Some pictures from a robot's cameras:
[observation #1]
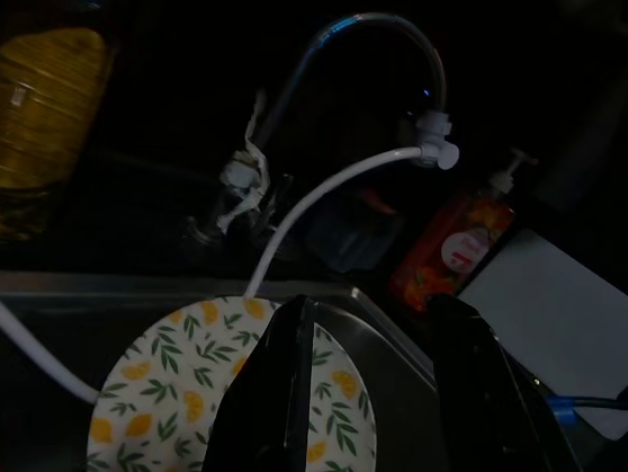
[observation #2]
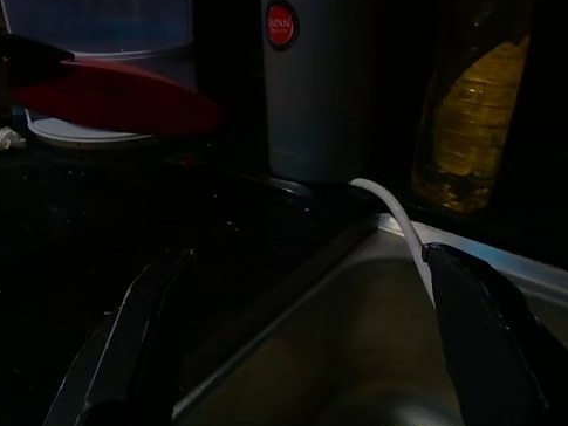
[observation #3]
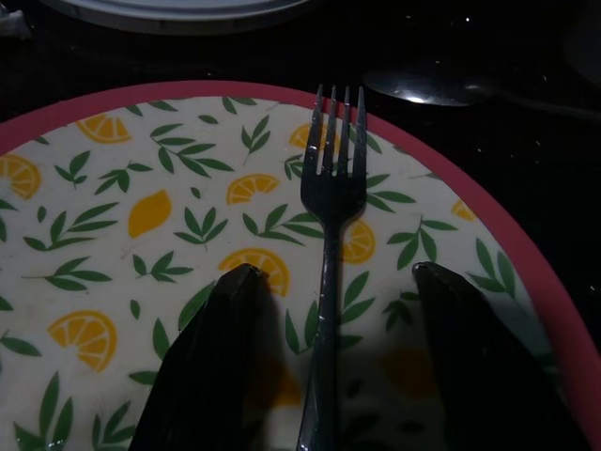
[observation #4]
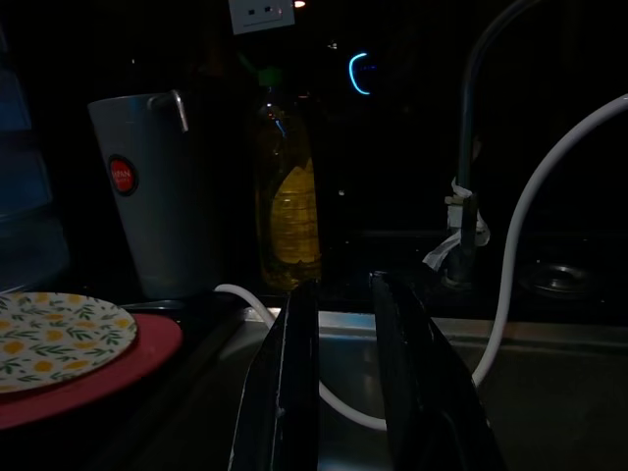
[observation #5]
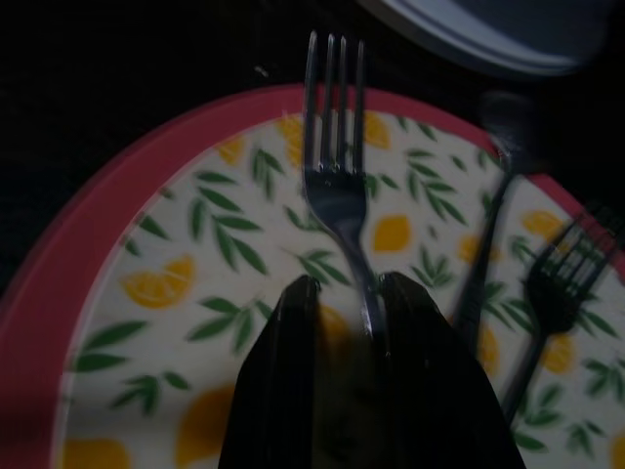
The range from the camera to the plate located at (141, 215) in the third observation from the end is 12 cm.
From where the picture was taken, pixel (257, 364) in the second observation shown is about 34 cm away.
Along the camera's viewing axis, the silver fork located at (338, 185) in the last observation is 13 cm out.
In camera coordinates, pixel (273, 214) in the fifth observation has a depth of 12 cm.
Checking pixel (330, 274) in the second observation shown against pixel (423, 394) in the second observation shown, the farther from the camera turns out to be pixel (423, 394) in the second observation shown.
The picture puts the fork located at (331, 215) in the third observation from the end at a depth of 13 cm.
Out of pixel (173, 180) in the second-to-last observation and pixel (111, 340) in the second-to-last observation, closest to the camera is pixel (111, 340) in the second-to-last observation.
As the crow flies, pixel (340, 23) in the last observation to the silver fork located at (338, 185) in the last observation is 9 cm.
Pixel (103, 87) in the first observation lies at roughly 33 cm from the camera.
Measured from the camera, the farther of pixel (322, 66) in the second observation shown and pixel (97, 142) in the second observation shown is pixel (97, 142) in the second observation shown.
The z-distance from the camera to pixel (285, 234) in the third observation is 13 cm.
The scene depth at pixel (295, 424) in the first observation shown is 7 cm.
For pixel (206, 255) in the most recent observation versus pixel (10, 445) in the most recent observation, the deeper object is pixel (206, 255) in the most recent observation.
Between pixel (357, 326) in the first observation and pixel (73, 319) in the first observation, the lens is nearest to pixel (73, 319) in the first observation.
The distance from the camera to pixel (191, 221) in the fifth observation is 11 cm.
